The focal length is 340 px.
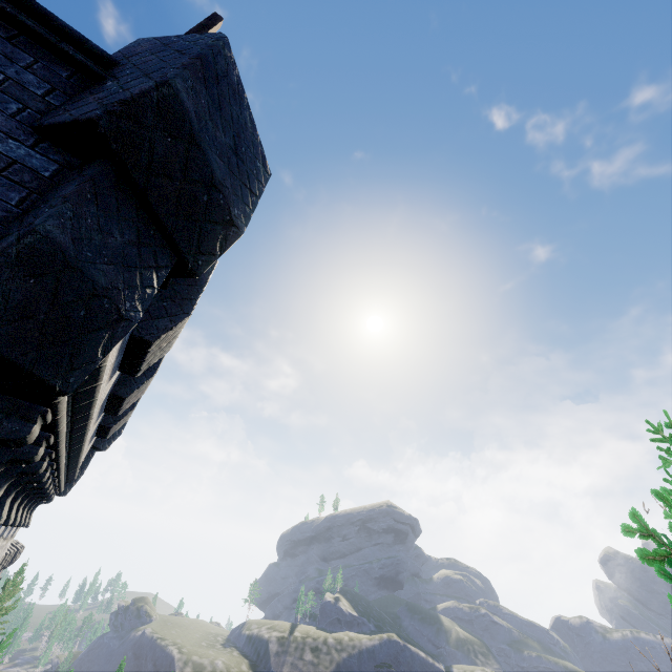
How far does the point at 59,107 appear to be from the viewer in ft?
7.67

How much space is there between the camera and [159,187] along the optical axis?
100 inches

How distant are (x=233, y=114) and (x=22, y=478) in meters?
5.34

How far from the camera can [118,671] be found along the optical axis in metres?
45.4

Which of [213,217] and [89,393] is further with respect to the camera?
[89,393]

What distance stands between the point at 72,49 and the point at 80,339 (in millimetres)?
2244

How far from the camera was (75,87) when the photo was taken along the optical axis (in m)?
2.52

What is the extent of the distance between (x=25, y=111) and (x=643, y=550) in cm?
492

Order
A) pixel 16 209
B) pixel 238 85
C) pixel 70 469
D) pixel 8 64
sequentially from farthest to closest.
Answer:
1. pixel 70 469
2. pixel 238 85
3. pixel 8 64
4. pixel 16 209

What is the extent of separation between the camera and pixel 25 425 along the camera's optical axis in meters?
2.54

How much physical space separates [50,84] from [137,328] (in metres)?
2.53

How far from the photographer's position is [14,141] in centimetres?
211

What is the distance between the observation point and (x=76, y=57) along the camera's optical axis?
100 inches

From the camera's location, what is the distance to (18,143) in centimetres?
212

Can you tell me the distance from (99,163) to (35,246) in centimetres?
76

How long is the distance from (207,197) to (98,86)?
1.03 meters

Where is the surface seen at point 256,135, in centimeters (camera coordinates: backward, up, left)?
(-368, 219, 87)

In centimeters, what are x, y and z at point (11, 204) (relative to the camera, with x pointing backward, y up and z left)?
(-195, 77, 189)

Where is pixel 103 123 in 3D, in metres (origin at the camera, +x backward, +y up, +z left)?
(-2.12, 1.34, 1.47)

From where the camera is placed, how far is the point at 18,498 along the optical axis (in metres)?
5.13

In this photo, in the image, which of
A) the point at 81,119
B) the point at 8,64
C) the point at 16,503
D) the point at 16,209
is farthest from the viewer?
the point at 16,503

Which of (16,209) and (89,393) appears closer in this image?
(16,209)

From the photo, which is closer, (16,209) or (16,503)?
(16,209)
